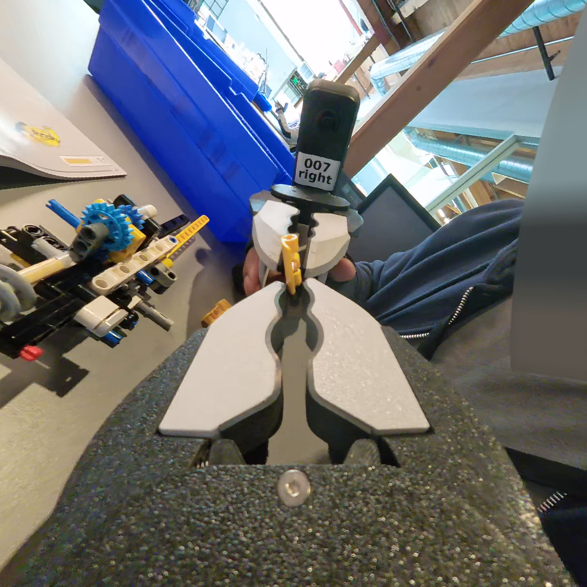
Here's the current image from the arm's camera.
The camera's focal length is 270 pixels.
Say which is nearer to the lens: point column 229, row 295 or point column 14, row 501.
Options: point column 229, row 295 | point column 14, row 501
point column 14, row 501

Say which is nearer to the lens: point column 520, row 44 or point column 149, row 175.
Options: point column 520, row 44 | point column 149, row 175
point column 149, row 175

Say which is nearer to the lens: point column 194, row 75 or point column 477, row 74.
Options: point column 194, row 75 | point column 477, row 74
point column 194, row 75

For this image, determine the depth of point column 109, row 123.
Options: 65cm | 30cm | 44cm | 20cm
30cm

